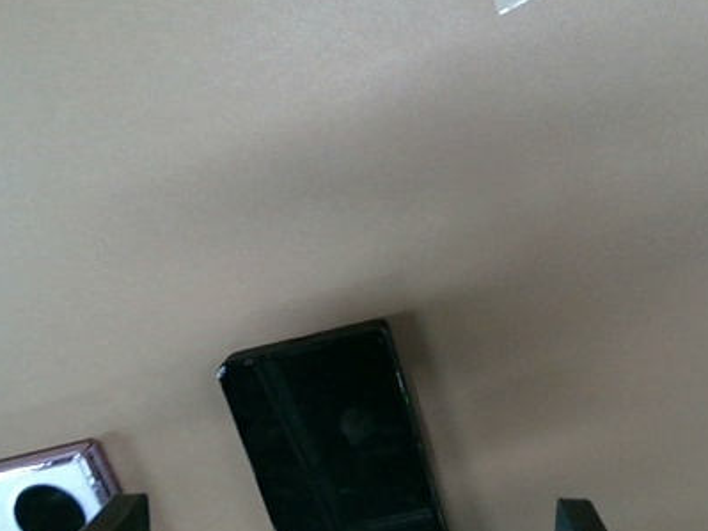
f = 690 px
A vertical line starts at the photo's centre and slides sideways. To reach a side edge without ever crossing the lilac-white phone, which way should it slide, left or right?
Options: left | right
=> right
Which side edge of the image, right or left, would the lilac-white phone reach first if pushed sideways along the shortest route out?
Options: left | right
=> left
